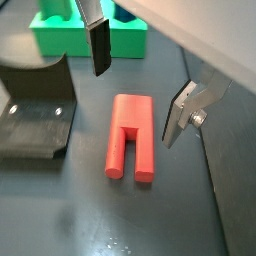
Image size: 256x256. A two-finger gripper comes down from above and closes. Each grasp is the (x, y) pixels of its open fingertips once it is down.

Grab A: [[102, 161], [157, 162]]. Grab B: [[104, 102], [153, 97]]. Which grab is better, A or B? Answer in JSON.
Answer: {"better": "A", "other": "slips"}

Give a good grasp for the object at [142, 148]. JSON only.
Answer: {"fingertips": [[104, 135], [159, 140]]}

